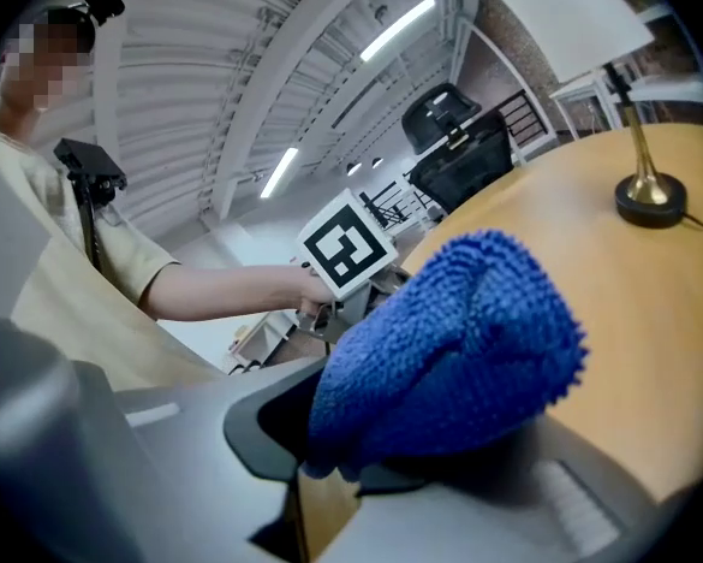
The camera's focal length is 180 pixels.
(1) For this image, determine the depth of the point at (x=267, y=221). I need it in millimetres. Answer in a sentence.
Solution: The distance between the lens and the point at (x=267, y=221) is 3713 mm.
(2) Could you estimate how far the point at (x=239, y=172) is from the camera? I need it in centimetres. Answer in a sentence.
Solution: The point at (x=239, y=172) appears at a camera distance of 215.1 cm.
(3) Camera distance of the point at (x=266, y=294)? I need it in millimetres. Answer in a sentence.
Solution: The depth of the point at (x=266, y=294) is 202 mm.
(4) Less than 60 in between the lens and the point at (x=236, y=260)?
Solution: no
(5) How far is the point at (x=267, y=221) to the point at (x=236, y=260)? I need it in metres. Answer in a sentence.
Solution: The point at (x=236, y=260) lies at a distance from the point at (x=267, y=221) of about 1.261 m.
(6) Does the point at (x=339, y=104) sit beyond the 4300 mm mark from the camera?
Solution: no
